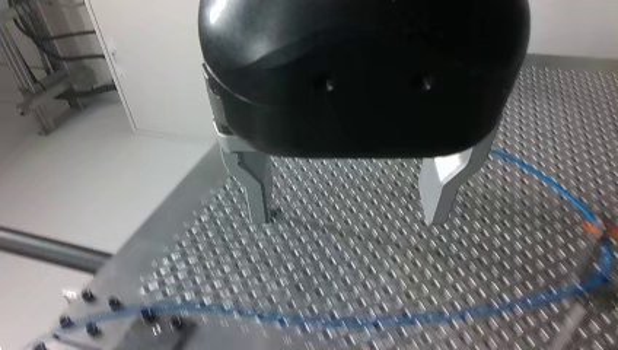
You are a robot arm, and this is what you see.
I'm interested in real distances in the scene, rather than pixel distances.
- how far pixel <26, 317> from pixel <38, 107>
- 105.4 centimeters
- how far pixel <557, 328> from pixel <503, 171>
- 22.0 centimeters
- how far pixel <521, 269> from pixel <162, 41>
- 152.9 centimeters
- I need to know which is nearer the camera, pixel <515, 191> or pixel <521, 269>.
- pixel <521, 269>
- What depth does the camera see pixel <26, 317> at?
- 128.4 centimeters
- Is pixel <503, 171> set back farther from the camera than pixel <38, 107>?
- no
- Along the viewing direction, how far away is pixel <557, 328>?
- 37.3 centimeters
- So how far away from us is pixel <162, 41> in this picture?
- 161.6 centimeters
